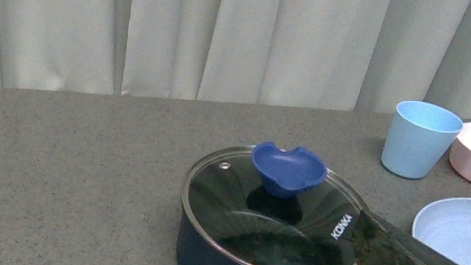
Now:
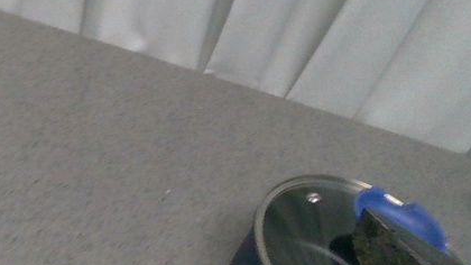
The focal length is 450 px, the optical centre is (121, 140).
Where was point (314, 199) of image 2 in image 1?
[225, 166]
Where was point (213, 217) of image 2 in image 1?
[154, 211]
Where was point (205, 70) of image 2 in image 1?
[121, 91]
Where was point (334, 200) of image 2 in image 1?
[245, 164]
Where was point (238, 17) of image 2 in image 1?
[135, 39]
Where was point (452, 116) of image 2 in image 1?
[333, 81]
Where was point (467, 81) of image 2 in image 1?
[333, 50]
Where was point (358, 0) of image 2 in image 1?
[228, 3]
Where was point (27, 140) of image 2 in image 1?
out of view
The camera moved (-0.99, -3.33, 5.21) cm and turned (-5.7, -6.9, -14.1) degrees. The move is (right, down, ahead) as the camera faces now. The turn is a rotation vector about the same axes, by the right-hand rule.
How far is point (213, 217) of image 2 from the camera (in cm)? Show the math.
In image 1: (154, 211)
Lens distortion: small
Corrected for the turn = (154, 211) rotated by (5.7, 6.9, 14.1) degrees = (195, 179)
Parallax in y = 179 - 217 = -38 px
Pixels from centre = 179 - 140 = 39 px
Depth = (focal length * move down - pixels from centre * move ahead) / parallax = (450 * (-3.33) - 39 * 5.21) / (-38) = (-1498.5 - 203.19) / (-38) = -1701.69 / (-38) = 44.8 cm
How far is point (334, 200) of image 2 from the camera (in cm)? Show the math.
In image 1: (245, 164)
Lens distortion: small
Corrected for the turn = (245, 164) rotated by (5.7, 6.9, 14.1) degrees = (300, 157)
Parallax in y = 157 - 200 = -43 px
Pixels from centre = 157 - 140 = 17 px
Depth = (focal length * move down - pixels from centre * move ahead) / parallax = (450 * (-3.33) - 17 * 5.21) / (-43) = (-1498.5 - 88.57) / (-43) = -1587.07 / (-43) = 36.9 cm
